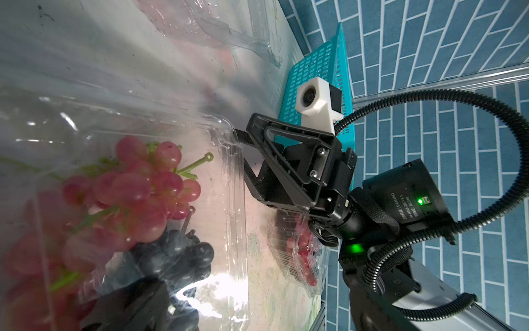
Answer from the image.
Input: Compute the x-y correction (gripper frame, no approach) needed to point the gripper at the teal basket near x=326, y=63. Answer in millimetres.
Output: right by 114 millimetres / up by 106 millimetres
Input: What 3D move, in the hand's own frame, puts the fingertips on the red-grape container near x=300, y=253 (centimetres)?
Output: right by 6.6 centimetres / down by 14.9 centimetres / forward by 15.1 centimetres
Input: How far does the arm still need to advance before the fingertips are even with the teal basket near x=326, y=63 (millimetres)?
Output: 299 millimetres
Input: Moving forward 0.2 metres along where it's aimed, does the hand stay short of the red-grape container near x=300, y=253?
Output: nope
